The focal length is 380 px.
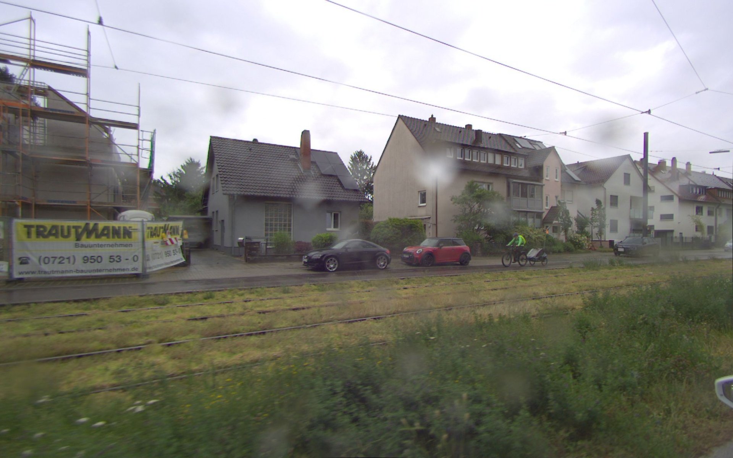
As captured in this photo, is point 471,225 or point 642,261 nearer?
point 642,261

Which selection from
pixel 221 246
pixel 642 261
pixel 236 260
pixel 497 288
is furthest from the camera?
pixel 221 246

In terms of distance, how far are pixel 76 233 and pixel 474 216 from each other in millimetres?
23763

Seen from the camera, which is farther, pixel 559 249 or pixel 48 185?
pixel 559 249

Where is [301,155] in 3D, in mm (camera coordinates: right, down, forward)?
(-4953, -5317, 27213)

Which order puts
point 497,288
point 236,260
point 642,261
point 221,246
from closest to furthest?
point 497,288 < point 236,260 < point 642,261 < point 221,246

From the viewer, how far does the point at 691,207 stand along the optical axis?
178 ft

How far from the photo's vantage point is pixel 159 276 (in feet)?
41.9

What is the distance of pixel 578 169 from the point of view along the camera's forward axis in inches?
1911

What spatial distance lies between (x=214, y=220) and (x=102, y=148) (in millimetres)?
8478

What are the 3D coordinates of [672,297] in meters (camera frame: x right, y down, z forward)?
(5.15, 1.08, 6.40)

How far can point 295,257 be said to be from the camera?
1974cm

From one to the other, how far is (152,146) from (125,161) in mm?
1759

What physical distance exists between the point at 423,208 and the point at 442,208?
5.19 ft

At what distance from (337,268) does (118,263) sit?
796cm

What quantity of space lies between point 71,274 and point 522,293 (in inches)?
573

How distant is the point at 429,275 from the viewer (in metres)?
12.6

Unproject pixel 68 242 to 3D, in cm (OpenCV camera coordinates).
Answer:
(-980, 35, 1226)

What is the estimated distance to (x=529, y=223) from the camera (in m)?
31.1

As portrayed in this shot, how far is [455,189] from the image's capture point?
31945 mm

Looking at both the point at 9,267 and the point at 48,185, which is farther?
the point at 48,185

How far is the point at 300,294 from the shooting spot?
920 cm

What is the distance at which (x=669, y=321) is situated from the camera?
5535mm
